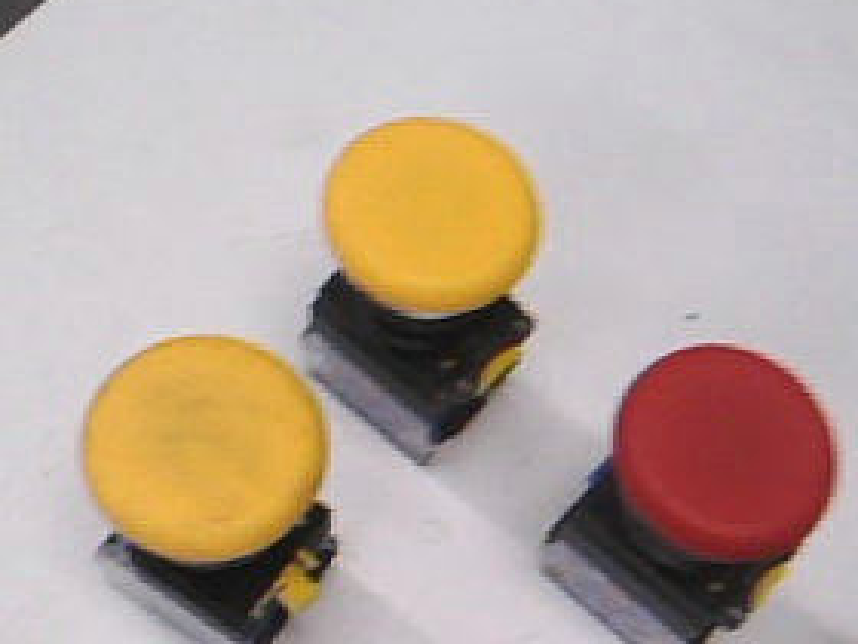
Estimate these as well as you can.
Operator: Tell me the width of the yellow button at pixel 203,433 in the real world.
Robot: around 37 mm
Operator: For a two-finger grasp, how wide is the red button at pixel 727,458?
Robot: around 37 mm
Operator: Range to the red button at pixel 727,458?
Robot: around 245 mm
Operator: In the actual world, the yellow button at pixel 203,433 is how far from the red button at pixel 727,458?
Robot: around 84 mm
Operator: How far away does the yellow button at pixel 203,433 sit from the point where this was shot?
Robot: around 235 mm
